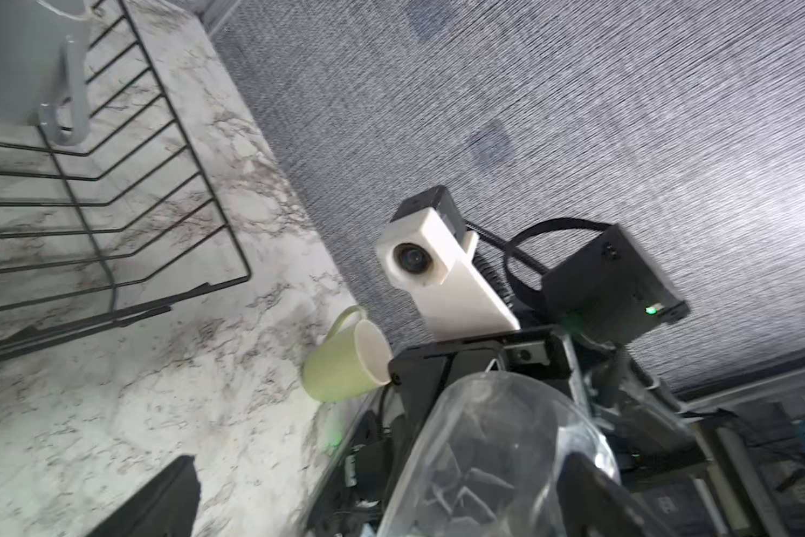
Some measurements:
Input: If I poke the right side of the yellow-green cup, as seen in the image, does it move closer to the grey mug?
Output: Yes.
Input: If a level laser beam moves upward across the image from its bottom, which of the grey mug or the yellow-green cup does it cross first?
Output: The yellow-green cup.
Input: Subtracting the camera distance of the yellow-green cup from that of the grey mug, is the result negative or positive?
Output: Negative.
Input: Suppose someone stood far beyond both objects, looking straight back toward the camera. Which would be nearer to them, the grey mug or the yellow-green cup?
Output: The yellow-green cup.
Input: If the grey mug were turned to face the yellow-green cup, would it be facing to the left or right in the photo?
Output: Right.
